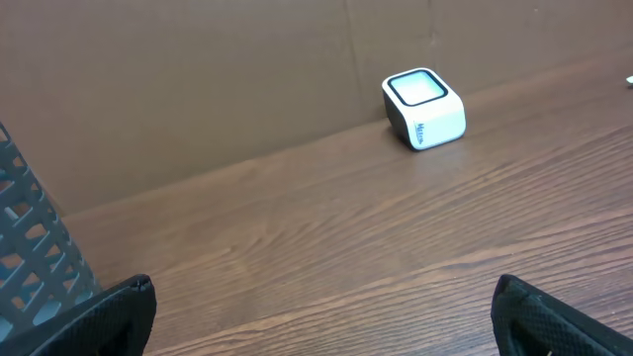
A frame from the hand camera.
Q: how far are the fingertips from the grey basket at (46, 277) in millimetres? No need to be exact. 251
